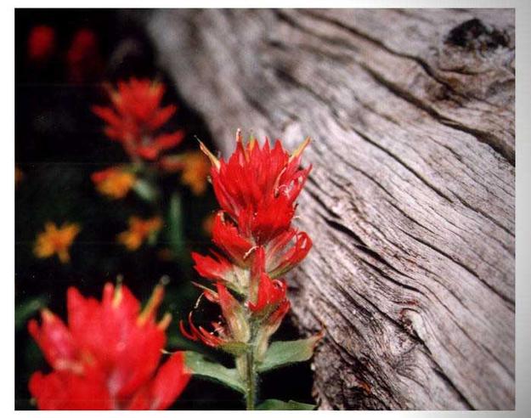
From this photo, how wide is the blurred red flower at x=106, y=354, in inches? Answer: 1.8 in
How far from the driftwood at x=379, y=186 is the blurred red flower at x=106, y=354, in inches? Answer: 5.6 in
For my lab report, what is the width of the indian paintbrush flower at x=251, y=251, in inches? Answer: 1.7 in
